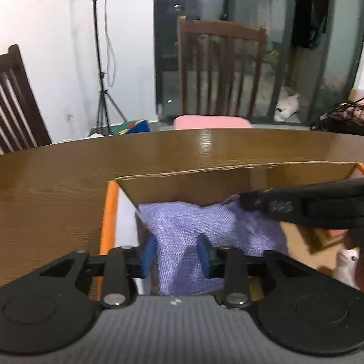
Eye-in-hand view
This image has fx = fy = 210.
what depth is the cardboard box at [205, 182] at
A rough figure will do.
202mm
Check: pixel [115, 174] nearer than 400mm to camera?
yes
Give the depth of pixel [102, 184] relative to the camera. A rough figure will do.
267mm
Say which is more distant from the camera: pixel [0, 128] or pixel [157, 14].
pixel [157, 14]
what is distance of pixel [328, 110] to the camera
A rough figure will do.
1914mm
